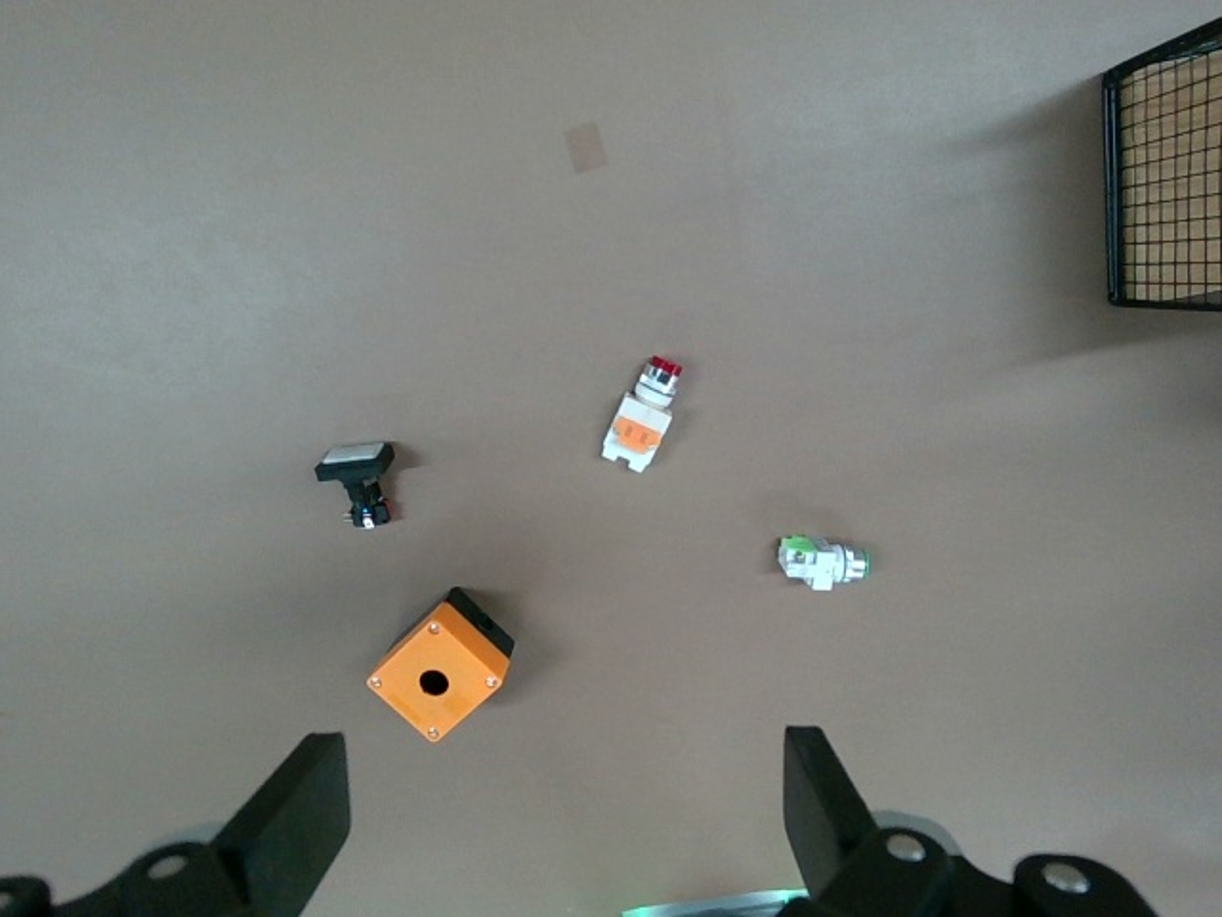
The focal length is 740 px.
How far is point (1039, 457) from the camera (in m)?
0.557
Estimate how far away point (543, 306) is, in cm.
53.8
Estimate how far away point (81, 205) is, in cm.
52.7
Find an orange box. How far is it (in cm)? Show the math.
Location: (447, 667)
Opposite edges: (401, 713), (493, 621)
Apparent size = sqrt((493 - 401)^2 + (713 - 621)^2) = 130 px
Physical size: about 9.6 cm
Depth = focal length * physical size / apparent size = 740 * 9.6 / 130 = 54.6 cm
